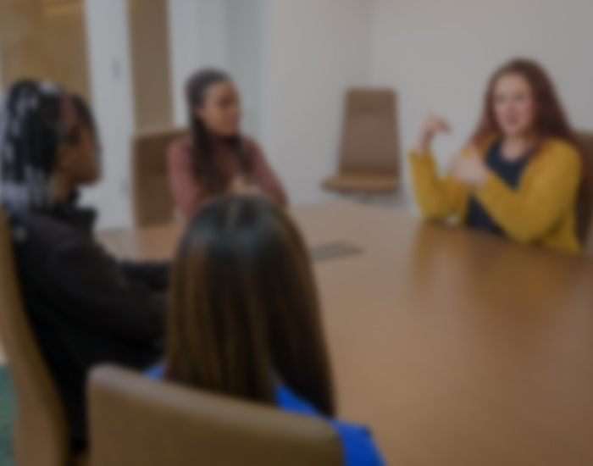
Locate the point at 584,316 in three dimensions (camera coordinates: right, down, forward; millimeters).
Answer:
(649, 188, 1562)

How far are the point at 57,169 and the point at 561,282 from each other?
1.24m

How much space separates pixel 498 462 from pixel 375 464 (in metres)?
0.31

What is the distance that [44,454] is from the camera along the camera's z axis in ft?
4.28

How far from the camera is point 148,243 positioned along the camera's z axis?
2.07 metres

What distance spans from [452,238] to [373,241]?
9.8 inches

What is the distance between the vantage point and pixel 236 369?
0.81 meters

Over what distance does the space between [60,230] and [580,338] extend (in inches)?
42.1

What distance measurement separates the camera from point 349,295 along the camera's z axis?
1694 mm

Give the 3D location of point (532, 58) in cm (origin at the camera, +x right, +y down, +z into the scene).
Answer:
(130, -96, 382)

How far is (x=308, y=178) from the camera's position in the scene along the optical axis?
471 centimetres

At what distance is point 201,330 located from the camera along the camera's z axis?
808mm

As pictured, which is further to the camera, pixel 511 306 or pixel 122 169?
pixel 122 169

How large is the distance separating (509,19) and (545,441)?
3296 mm

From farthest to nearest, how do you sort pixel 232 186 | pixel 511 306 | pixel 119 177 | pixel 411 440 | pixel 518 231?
1. pixel 119 177
2. pixel 232 186
3. pixel 518 231
4. pixel 511 306
5. pixel 411 440

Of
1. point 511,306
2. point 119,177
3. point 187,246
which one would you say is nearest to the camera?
point 187,246

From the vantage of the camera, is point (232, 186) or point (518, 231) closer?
point (518, 231)

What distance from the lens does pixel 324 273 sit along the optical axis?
6.05 feet

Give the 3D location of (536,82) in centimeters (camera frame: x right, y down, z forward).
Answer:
(76, -48, 220)

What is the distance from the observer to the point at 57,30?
4.02 metres

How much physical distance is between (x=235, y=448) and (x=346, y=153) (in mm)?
4094

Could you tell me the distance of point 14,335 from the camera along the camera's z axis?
120cm
